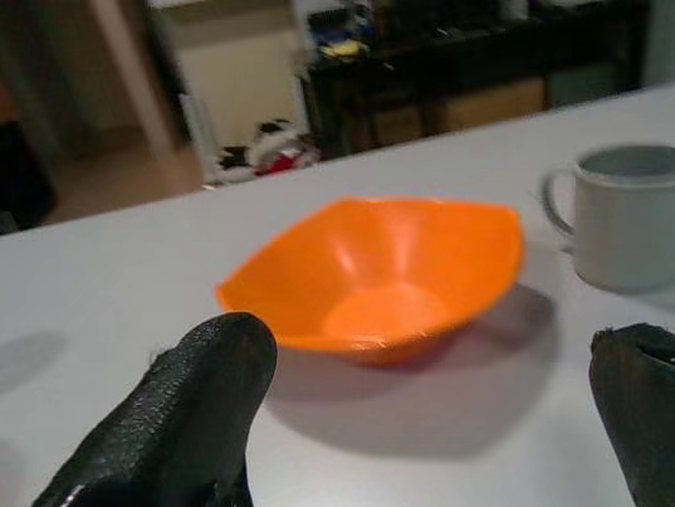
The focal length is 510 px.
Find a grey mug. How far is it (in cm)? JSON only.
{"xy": [635, 211], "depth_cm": 31.8}
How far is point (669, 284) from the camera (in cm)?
35.0
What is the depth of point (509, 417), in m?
0.275
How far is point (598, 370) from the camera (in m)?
0.099
